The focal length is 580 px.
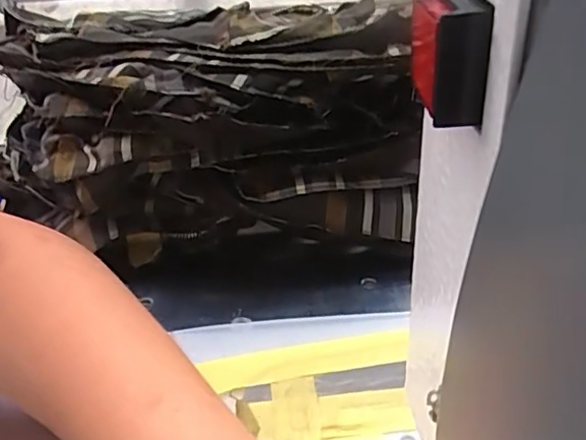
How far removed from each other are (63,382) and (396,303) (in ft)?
0.66

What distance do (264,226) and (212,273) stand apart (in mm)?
60

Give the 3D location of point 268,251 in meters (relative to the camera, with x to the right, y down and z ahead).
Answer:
(-0.018, 0.024, 0.446)

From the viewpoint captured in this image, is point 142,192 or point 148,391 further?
point 142,192

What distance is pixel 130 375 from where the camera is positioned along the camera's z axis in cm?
26.0

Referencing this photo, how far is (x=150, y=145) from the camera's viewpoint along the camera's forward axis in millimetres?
379

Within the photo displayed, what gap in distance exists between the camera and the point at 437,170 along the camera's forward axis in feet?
0.37

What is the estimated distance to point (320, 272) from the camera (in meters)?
0.42

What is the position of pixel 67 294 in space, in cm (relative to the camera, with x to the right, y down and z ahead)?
(-10.9, 3.6, 28.9)

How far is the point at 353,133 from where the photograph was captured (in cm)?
38.0

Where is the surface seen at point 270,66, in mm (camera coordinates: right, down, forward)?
(-14, -96, 363)

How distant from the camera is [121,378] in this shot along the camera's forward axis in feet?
0.84

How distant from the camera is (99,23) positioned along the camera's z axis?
40.4 cm

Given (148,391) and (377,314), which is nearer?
(148,391)

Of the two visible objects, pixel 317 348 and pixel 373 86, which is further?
pixel 373 86

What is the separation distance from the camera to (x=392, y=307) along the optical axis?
368 mm

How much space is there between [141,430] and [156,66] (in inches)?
8.81

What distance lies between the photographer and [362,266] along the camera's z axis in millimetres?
422

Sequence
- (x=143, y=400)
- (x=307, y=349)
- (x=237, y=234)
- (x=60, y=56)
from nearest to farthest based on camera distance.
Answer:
(x=143, y=400) → (x=307, y=349) → (x=60, y=56) → (x=237, y=234)

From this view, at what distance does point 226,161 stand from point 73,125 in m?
0.11

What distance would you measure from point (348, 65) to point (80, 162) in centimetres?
18.4

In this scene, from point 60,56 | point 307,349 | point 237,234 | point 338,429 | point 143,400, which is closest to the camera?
point 143,400

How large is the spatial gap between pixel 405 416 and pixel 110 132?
0.824 feet
